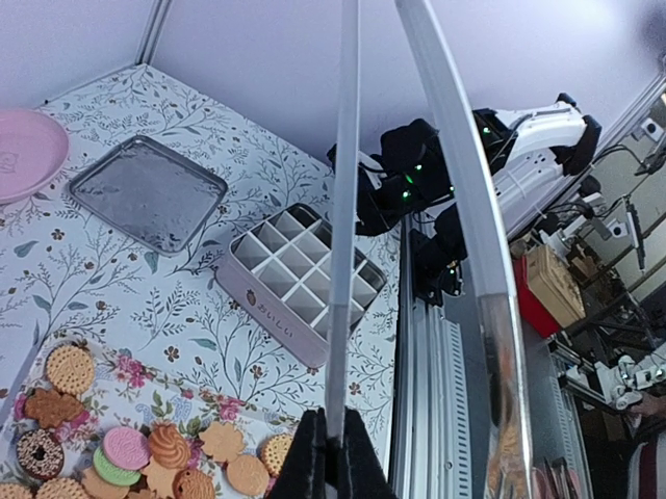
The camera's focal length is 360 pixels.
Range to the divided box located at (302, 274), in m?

Roughly 0.458 m from the viewpoint.

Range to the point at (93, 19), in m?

Roughly 0.446 m from the viewpoint.

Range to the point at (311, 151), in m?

Roughly 0.805 m from the viewpoint.

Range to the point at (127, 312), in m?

Roughly 0.333 m from the viewpoint.

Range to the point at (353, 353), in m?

Roughly 0.464 m from the viewpoint.

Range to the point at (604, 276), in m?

Roughly 4.183 m from the viewpoint.

